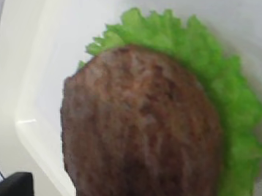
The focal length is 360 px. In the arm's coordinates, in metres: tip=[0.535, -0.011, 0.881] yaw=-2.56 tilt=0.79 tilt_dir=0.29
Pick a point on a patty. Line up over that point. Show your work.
Patty: pixel (139, 148)
Where the gripper would land: (185, 180)
Offset right in the image ≈ -0.018 m
Offset up in the image ≈ 0.011 m
Image right, in the arm's axes = (cos(yaw), sin(yaw)) = (cos(-2.56), sin(-2.56)) = (-0.836, -0.549)
Image up, in the arm's axes = (-sin(yaw), cos(yaw)) = (0.549, -0.836)
Move = offset right × image right + offset up × image up = -0.018 × (-0.836, -0.549) + 0.011 × (0.549, -0.836) = (0.021, 0.001) m
New position = tip + move = (0.535, -0.011) + (0.021, 0.001) = (0.556, -0.010) m
Distance to move = √(0.021² + 0.001²) = 0.021 m
Already lined up (within 0.02 m)? 0.021 ≥ 0.02, so no
